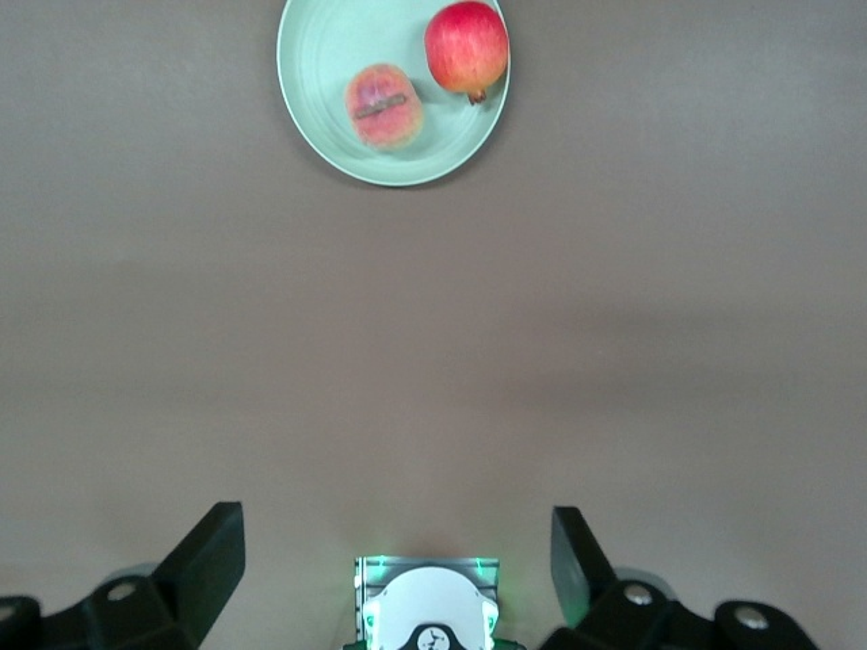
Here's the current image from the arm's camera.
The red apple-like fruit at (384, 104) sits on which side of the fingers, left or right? Left.
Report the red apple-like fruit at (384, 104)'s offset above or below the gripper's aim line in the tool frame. Up by 22.4 cm.
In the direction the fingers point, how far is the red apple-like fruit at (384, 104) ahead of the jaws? 34.0 cm.
